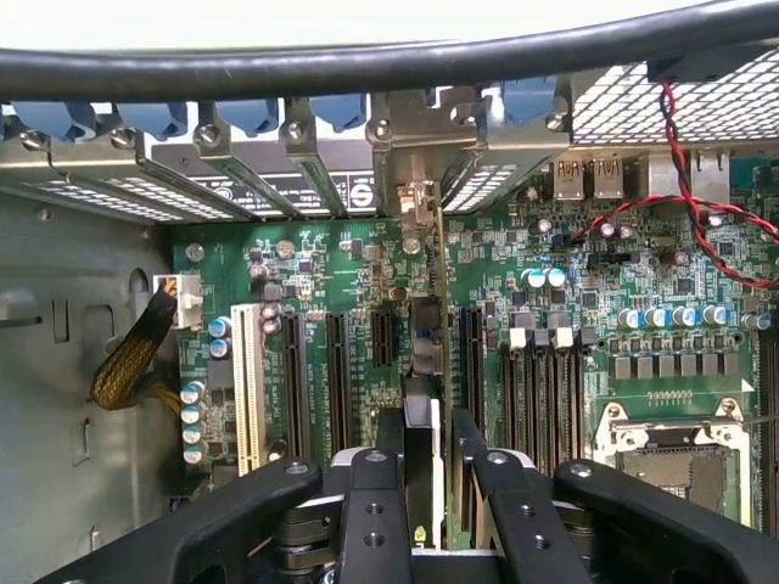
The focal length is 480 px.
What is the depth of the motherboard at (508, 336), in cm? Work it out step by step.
True size ≈ 26.6 cm
Endpoints: (202, 307), (759, 360)
Size in pixels = sqrt((759 - 202)^2 + (360 - 307)^2) = 560 px
Distance = focal length * true size / size in pixels = 480 * 26.6 / 560 = 22.8 cm
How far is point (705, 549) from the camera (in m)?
0.08
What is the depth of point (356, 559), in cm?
7.1
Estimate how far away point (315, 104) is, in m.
0.10
